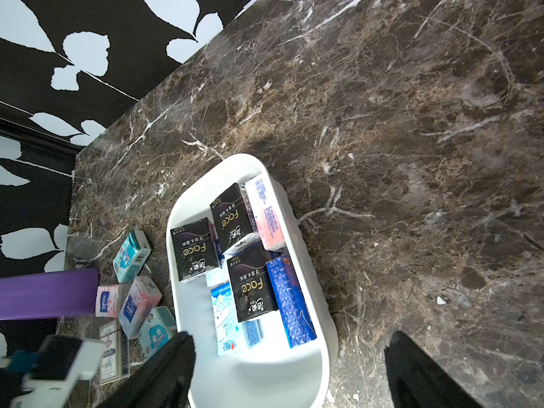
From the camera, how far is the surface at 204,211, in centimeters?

Its depth is about 32.2 centimeters.

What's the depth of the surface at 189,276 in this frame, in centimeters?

27.2 centimeters.

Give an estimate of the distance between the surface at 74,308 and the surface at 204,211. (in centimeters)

Best guess: 37.0 centimeters.

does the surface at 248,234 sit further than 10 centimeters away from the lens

Yep

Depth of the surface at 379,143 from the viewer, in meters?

The depth is 0.244 meters.

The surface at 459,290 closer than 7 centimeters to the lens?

Nope

